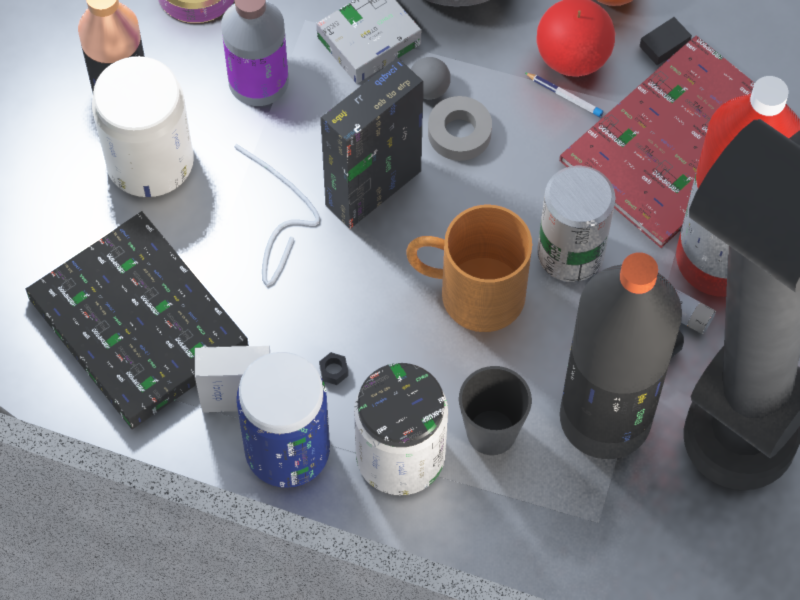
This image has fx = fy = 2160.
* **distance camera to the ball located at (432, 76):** 2.17 m
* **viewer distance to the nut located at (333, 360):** 2.07 m
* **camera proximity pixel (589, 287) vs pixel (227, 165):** pixel (589, 287)
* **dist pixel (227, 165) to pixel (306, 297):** 0.17 m
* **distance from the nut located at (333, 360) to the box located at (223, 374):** 0.13 m
